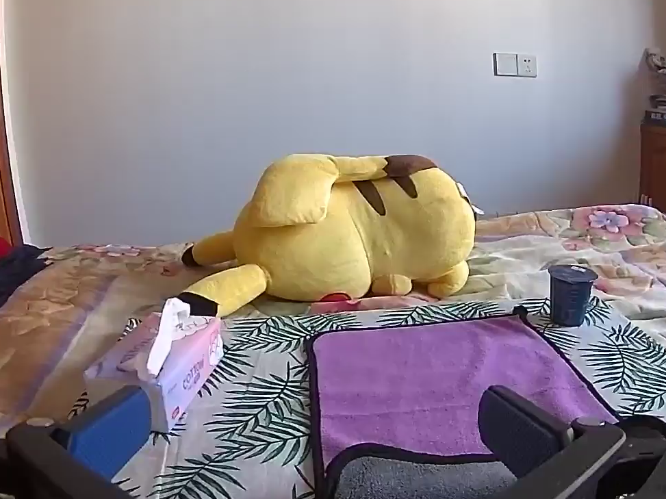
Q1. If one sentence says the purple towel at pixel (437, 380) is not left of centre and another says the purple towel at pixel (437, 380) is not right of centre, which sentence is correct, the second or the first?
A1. the first

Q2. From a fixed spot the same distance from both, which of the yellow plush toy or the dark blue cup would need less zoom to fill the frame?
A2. the yellow plush toy

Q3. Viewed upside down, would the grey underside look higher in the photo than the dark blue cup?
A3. yes

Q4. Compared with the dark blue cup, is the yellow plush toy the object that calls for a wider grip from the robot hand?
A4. yes

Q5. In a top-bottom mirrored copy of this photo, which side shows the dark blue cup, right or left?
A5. right

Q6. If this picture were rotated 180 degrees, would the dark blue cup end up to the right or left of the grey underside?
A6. left

